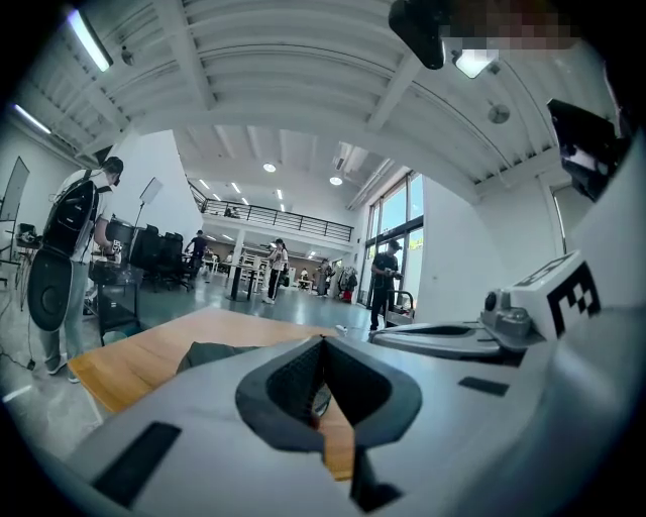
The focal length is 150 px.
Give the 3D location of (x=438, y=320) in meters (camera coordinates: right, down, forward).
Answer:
(2.074, 1.063, 2.185)

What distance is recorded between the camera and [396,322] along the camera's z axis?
183.0 centimetres

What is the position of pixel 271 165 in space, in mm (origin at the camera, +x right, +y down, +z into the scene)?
(-2050, -3941, 5526)

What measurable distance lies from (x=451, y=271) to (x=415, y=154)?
1.965 m

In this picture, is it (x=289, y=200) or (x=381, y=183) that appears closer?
(x=381, y=183)

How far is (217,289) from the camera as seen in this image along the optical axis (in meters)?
3.652

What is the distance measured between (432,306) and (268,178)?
7396 millimetres

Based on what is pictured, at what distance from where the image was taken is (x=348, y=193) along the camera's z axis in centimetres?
653.2

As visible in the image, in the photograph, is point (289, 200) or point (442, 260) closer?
point (442, 260)

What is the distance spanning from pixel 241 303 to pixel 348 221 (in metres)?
5.468

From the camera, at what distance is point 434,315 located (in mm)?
2298

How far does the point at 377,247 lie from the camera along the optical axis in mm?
5378

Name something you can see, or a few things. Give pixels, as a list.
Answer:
- bag (214,354)

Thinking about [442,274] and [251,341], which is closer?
[251,341]

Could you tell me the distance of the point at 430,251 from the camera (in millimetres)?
2696

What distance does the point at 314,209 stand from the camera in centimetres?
656.9

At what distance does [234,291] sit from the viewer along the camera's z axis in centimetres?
310.9

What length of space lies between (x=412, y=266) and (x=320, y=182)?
17.086 ft
